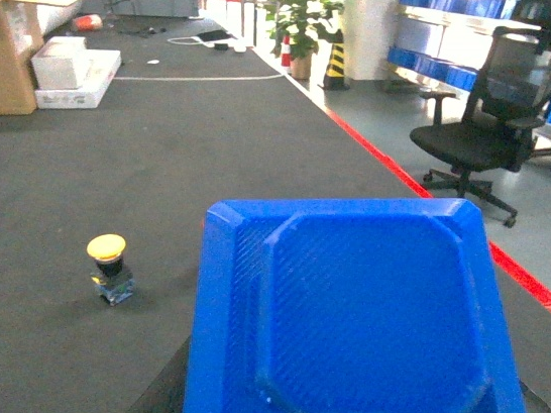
Question: From where this photo was taken, how far away is the black belt at (114, 175)? Round it.
Answer: 31 in.

Question: From where this photo was taken, how far away is the spot at (467, 207)? Round it.
Answer: 3 in.

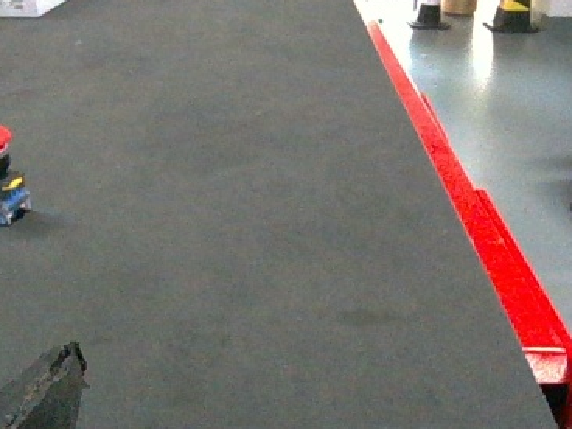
Question: From where this photo was taken, how far away is the spot at (292, 426)? Round it.
Answer: 14 in.

Question: From where this photo was taken, how far away is the spot at (75, 84)? Round it.
Answer: 34 in.

